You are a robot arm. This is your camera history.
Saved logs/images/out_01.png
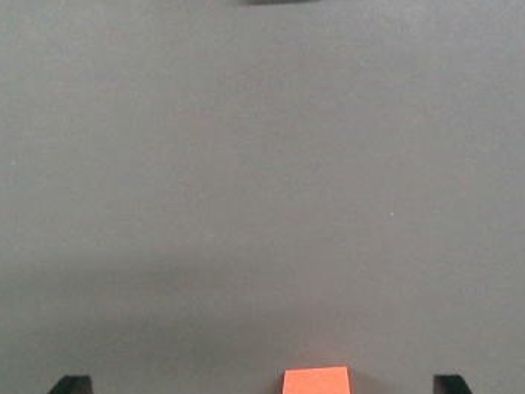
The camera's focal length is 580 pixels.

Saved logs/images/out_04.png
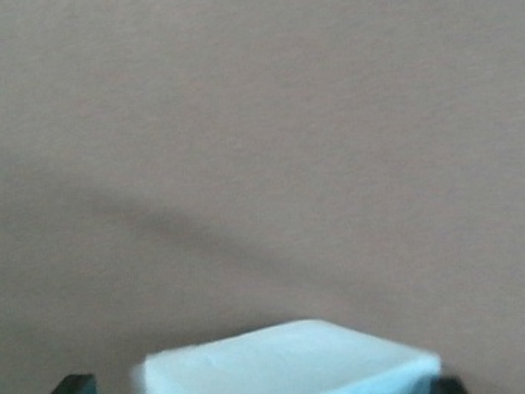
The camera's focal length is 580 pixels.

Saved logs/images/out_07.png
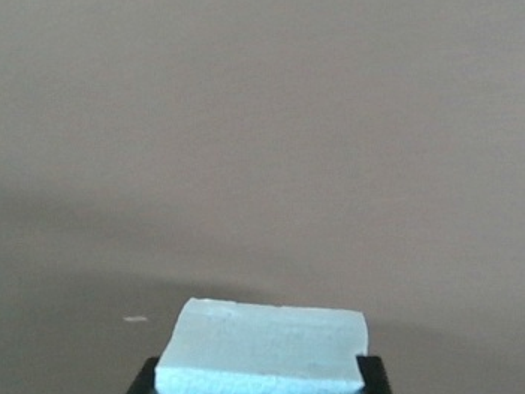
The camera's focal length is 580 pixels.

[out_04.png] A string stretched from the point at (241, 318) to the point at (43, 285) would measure 7 cm.
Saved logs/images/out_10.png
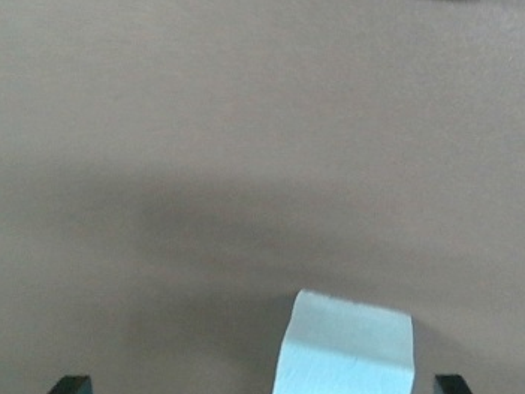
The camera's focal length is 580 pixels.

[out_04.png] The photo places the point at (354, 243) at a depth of 19 cm.
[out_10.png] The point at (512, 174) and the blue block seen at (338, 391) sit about 13 cm from each other.
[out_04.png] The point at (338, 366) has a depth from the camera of 16 cm.
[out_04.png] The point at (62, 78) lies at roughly 20 cm from the camera.
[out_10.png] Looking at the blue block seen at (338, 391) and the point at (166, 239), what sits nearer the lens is the blue block seen at (338, 391).
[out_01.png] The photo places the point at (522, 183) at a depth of 51 cm.
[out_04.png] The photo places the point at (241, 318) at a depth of 20 cm.
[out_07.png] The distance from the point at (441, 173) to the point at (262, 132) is 8 cm.
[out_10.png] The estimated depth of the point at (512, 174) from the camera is 27 cm.
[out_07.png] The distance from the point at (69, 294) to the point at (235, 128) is 10 cm.
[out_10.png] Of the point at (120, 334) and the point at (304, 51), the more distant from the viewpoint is the point at (120, 334).
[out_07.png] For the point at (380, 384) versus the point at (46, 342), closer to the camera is the point at (380, 384).
